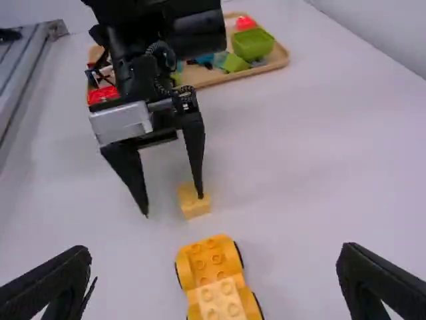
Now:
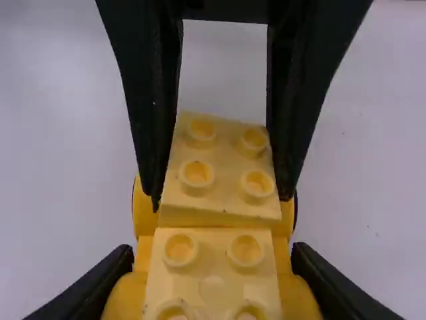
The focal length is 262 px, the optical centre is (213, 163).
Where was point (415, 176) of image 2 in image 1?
[281, 209]
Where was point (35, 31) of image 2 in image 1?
[48, 181]
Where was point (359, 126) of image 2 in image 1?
[253, 188]
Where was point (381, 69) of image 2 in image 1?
[261, 140]
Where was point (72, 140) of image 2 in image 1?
[111, 251]
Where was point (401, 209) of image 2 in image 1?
[275, 230]
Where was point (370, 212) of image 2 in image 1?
[262, 237]
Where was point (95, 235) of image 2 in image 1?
[146, 294]
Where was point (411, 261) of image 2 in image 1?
[280, 254]
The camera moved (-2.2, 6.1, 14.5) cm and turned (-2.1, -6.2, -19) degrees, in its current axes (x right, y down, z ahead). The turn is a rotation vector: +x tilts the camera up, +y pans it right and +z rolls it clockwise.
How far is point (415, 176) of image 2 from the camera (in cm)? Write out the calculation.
Match in image 1: (281, 209)
Lens distortion: small
Corrected for the turn = (281, 209) rotated by (2.1, 6.2, 19) degrees = (293, 225)
Parallax in x = 293 − 415 = -122 px
Pixels from centre = 293 − 213 = 80 px
Depth = (focal length × move right − pixels from centre × move ahead) / parallax = (262 × (-2.2) − 80 × 14.5) / (-122) = (-576.4 − 1160) / (-122) = -1736.4 / (-122) = 14.2 cm
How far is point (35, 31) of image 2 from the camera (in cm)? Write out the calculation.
Match in image 1: (48, 181)
Lens distortion: small
Corrected for the turn = (48, 181) rotated by (2.1, 6.2, 19) degrees = (89, 124)
Parallax in y = 124 − 31 = 93 px
Pixels from centre = 124 − 163 = -39 px
Depth = (focal length × move down − pixels from centre × move ahead) / parallax = (262 × 6.1 − (-39) × 14.5) / 93 = (1598.2 − (-565.5)) / 93 = 2163.7 / 93 = 23.3 cm
